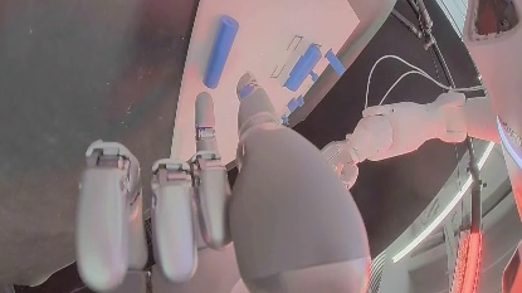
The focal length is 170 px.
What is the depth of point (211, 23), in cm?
11.1
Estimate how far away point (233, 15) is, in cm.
11.6
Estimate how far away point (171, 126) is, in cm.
17.9
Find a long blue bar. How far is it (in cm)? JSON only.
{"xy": [220, 50], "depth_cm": 11.7}
